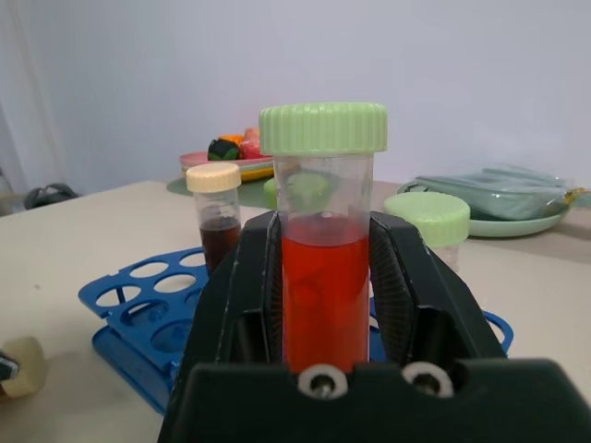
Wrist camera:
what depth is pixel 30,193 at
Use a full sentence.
From the viewpoint of this photo, pixel 30,193 is 1154 millimeters away.
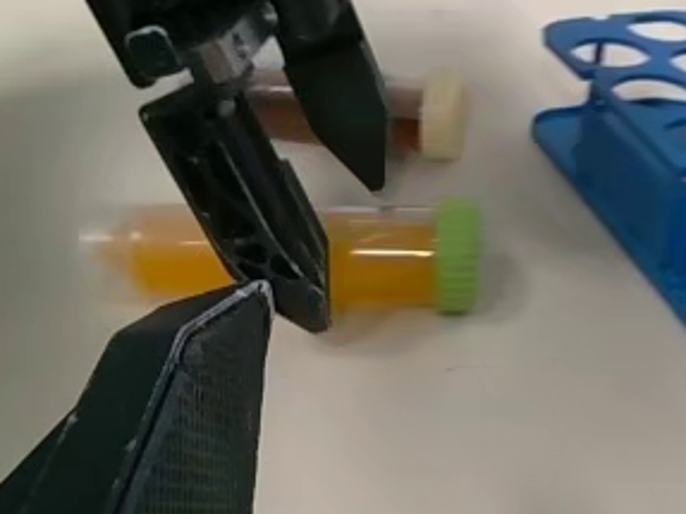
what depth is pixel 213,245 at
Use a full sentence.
From the viewpoint of this photo, pixel 213,245 is 255 millimeters away.
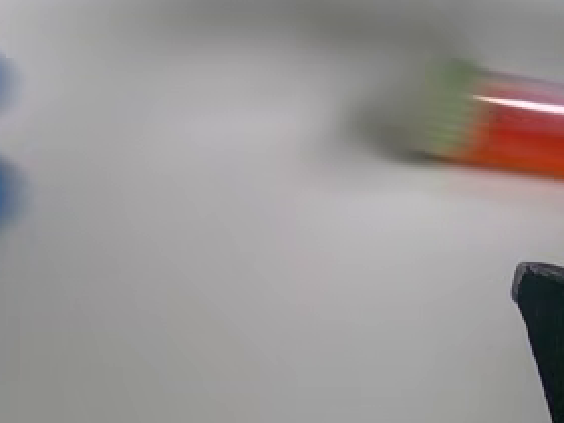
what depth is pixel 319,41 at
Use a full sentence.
From the viewpoint of this photo, pixel 319,41 is 319 millimeters away.
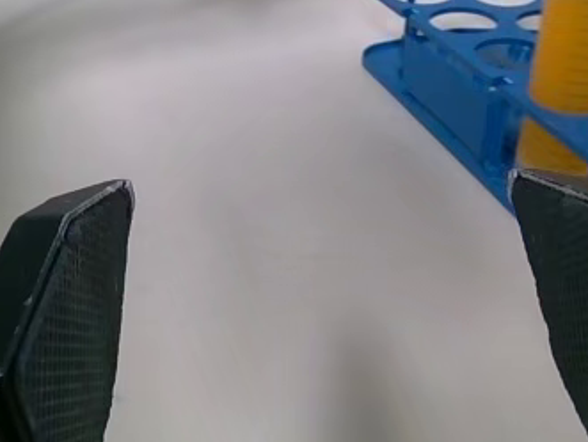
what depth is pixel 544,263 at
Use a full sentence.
From the viewpoint of this photo, pixel 544,263 is 95 millimeters away.
